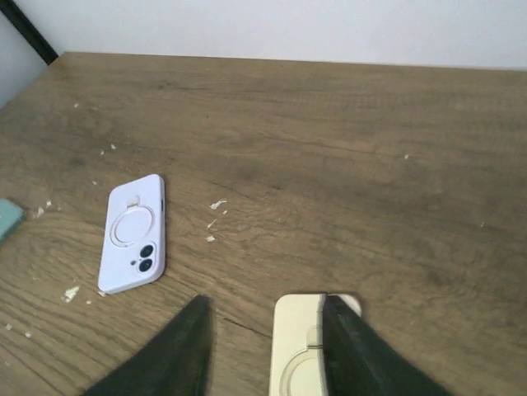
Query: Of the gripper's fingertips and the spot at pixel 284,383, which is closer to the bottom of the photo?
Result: the spot at pixel 284,383
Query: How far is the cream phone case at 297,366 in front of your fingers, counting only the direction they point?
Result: 0.109 meters
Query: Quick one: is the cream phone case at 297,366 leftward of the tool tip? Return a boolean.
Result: false
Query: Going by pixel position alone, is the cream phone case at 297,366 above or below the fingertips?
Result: below
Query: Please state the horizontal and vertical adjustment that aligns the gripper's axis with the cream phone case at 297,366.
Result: 0.026 meters to the right, then 0.166 meters down
